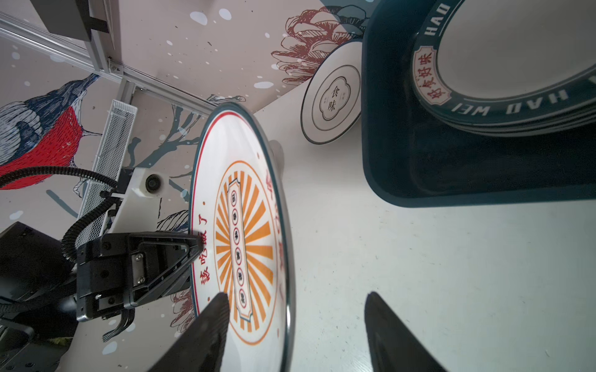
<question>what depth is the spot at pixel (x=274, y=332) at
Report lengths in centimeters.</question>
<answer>10.6 cm.</answer>
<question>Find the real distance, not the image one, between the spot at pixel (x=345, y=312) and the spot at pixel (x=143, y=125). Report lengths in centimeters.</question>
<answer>74.6 cm.</answer>
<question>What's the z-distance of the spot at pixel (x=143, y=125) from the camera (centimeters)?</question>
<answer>66.1 cm.</answer>
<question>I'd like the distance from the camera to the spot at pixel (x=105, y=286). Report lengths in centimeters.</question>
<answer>19.1 cm.</answer>
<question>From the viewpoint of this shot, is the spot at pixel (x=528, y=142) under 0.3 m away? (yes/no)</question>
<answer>Yes.</answer>
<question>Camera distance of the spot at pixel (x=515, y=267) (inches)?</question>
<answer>6.9 in.</answer>
